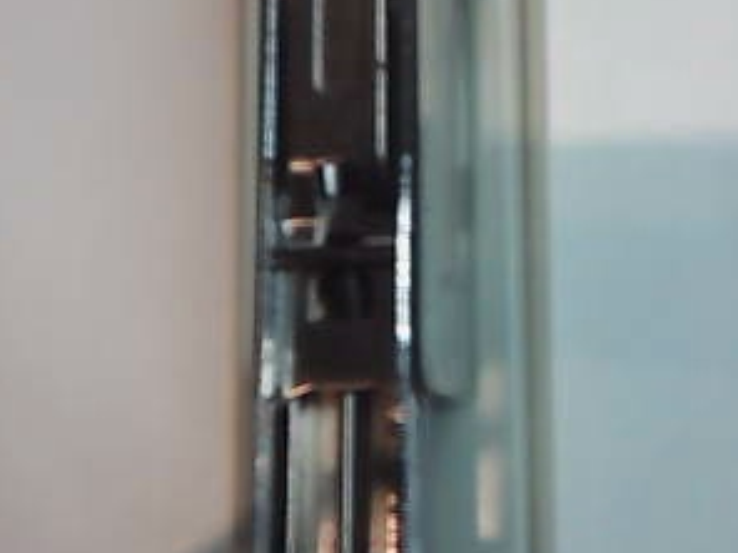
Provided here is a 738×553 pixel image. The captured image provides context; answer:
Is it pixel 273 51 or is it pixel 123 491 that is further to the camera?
pixel 123 491

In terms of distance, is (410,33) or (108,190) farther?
(108,190)

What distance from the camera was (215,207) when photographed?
0.145 m

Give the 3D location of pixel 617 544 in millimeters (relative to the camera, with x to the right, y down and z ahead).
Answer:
(29, 31, 129)

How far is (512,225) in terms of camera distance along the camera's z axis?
13.5 cm

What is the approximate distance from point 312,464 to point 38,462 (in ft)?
0.165

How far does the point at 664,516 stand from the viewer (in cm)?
12.8

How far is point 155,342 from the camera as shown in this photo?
5.69 inches

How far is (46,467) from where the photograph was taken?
14.6 centimetres

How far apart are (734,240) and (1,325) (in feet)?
0.302

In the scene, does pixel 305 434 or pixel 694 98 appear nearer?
pixel 305 434

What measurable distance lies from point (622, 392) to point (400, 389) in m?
0.033

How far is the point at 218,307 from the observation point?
0.470 ft

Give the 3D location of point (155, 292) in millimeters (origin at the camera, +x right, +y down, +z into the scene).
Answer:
(-27, 2, 145)

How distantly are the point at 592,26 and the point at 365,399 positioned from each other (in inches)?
2.24

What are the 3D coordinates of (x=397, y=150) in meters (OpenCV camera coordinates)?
(0.003, -0.013, 0.114)

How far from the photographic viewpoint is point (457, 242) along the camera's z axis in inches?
5.06

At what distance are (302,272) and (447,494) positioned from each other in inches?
1.45

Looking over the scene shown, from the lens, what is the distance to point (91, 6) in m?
0.153

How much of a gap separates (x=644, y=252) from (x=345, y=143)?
0.041 metres

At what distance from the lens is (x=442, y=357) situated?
121 millimetres
